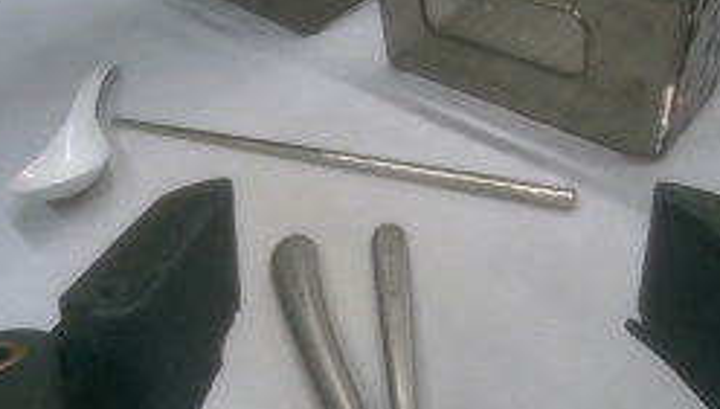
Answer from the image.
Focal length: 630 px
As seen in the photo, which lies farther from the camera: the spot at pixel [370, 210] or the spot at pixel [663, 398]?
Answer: Measured from the camera, the farther of the spot at pixel [370, 210] and the spot at pixel [663, 398] is the spot at pixel [370, 210].
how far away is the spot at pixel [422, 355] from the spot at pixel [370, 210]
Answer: A string stretched from the spot at pixel [370, 210] to the spot at pixel [422, 355] would measure 72 millimeters.
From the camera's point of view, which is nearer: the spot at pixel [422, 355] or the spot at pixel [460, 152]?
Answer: Of the spot at pixel [460, 152] and the spot at pixel [422, 355], the one nearer the lens is the spot at pixel [422, 355].
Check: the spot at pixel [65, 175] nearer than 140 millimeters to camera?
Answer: no
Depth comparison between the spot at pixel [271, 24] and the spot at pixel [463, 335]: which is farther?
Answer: Comparing the spot at pixel [463, 335] and the spot at pixel [271, 24], the more distant object is the spot at pixel [271, 24].
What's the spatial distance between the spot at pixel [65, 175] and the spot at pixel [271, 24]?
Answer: The real-world distance between the spot at pixel [65, 175] and the spot at pixel [271, 24] is approximately 157 millimeters.
